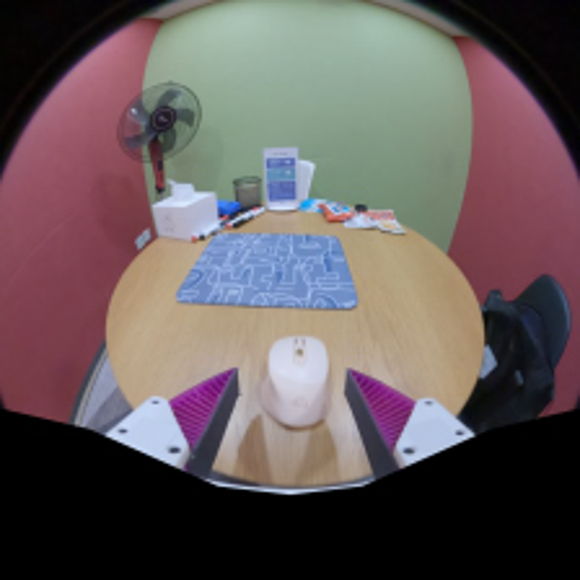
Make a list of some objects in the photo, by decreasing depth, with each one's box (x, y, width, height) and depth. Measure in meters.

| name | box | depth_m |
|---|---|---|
| snack packet | [298, 199, 31, 13] | 0.711 |
| snack packet | [321, 202, 34, 21] | 0.616 |
| snack packet | [344, 212, 34, 16] | 0.615 |
| snack packet | [375, 220, 32, 13] | 0.602 |
| white tissue box | [153, 192, 65, 49] | 0.499 |
| blue patterned mouse pad | [176, 233, 181, 78] | 0.411 |
| white computer mouse | [262, 337, 69, 90] | 0.195 |

